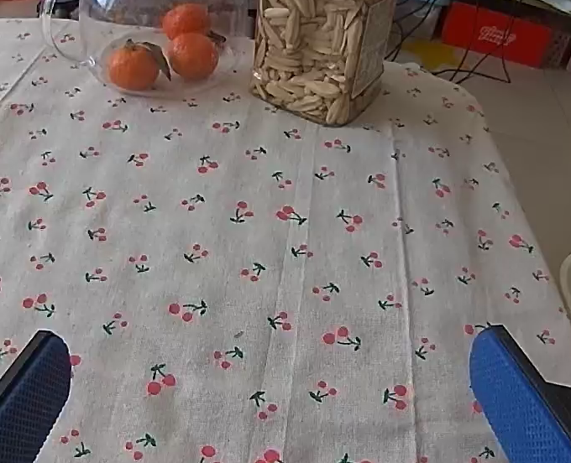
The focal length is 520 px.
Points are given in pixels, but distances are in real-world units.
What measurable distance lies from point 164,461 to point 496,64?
1218 mm

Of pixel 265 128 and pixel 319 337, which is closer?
pixel 319 337

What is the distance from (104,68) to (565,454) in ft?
1.25

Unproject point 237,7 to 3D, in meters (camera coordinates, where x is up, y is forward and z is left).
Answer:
(0.169, 0.365, 0.036)

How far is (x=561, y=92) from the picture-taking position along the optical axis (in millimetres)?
1115

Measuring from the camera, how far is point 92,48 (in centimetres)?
35.7

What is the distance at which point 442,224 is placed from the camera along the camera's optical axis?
32.1 cm

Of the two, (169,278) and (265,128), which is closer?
(169,278)

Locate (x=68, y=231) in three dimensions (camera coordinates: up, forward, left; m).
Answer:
(-0.002, 0.284, 0.126)

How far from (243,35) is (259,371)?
27.0 cm

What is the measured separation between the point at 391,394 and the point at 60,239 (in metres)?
0.20

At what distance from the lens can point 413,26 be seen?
116.1cm

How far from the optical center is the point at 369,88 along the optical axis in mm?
384

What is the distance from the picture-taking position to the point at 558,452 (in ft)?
0.23

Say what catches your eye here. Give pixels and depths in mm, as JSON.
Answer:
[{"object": "cherry-print tablecloth", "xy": [155, 228], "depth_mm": 294}]

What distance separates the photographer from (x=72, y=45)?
0.41m

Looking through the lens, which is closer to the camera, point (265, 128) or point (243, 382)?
point (243, 382)

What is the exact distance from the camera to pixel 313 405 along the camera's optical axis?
23.2 centimetres
